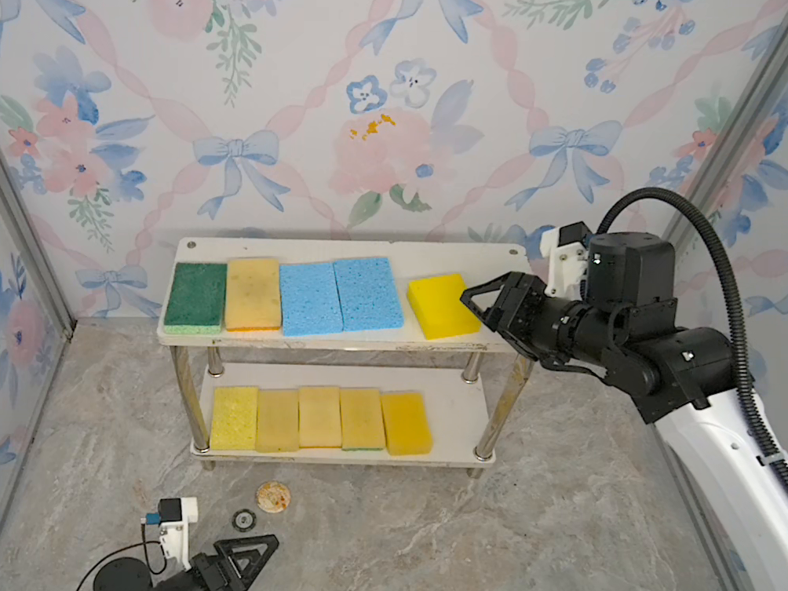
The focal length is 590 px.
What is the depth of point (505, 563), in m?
0.910
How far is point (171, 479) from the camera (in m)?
1.002
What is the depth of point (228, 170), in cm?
100.8
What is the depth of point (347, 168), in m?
1.004
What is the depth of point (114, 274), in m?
1.181
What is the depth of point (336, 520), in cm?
95.6
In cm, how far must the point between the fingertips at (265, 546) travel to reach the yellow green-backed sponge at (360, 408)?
32.3
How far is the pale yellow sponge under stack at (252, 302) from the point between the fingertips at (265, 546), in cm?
31.3
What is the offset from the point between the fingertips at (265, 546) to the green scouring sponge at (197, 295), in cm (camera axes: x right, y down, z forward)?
-8.7, -32.2, -0.3
